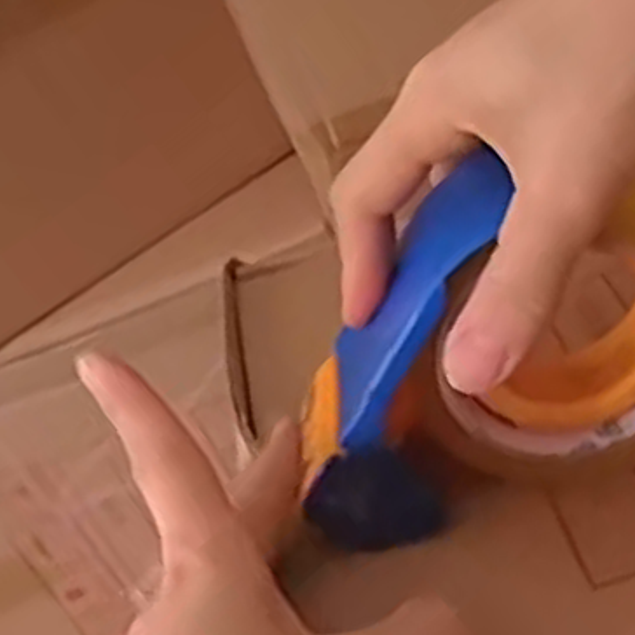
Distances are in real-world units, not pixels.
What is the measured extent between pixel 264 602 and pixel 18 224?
53.8 cm

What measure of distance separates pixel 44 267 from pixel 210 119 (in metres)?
0.147

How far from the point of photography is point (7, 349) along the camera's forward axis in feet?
2.623

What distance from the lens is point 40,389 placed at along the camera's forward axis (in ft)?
2.657

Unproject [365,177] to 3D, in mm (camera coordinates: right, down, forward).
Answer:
(14, -41, 339)

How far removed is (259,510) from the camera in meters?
0.365

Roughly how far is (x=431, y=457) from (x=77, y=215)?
489 millimetres

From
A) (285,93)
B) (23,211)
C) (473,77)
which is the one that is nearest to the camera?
(473,77)

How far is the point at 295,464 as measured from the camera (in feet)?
1.223

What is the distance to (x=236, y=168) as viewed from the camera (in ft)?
2.628

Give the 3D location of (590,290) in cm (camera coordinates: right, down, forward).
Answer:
(10.7, -1.0, 44.4)

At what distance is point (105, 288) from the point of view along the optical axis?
2.657ft

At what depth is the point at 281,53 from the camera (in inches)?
23.99

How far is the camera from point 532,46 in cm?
28.7

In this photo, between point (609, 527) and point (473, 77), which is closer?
point (473, 77)

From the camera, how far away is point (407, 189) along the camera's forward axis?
0.334 m

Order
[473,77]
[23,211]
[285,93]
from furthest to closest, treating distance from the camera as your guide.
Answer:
[23,211], [285,93], [473,77]

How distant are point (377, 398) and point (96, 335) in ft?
1.657

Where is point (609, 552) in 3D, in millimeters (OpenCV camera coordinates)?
(86, 70, 338)

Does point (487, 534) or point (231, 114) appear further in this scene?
point (231, 114)

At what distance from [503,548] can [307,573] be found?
0.063 metres

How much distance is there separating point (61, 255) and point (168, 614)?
0.531 m
